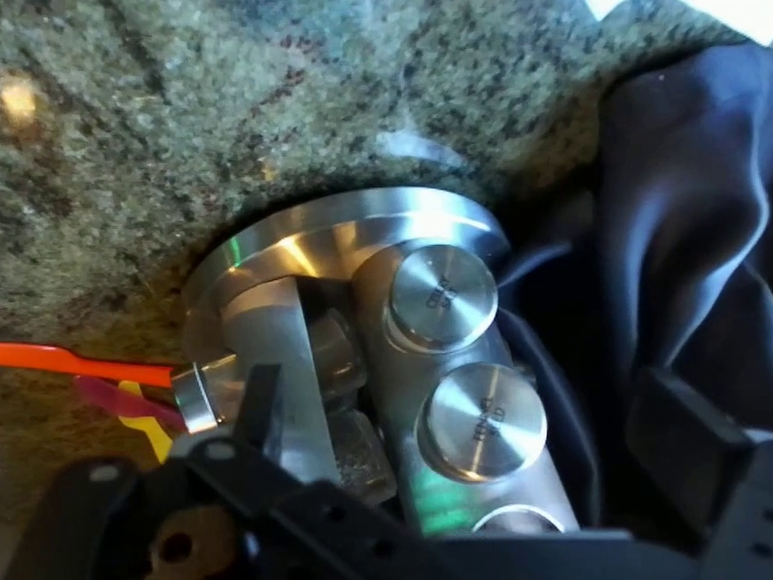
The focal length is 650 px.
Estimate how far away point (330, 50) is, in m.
0.242
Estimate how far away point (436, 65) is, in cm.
26.2
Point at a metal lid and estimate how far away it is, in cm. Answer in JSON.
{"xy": [485, 418], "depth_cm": 24.5}
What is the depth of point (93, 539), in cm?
9.2
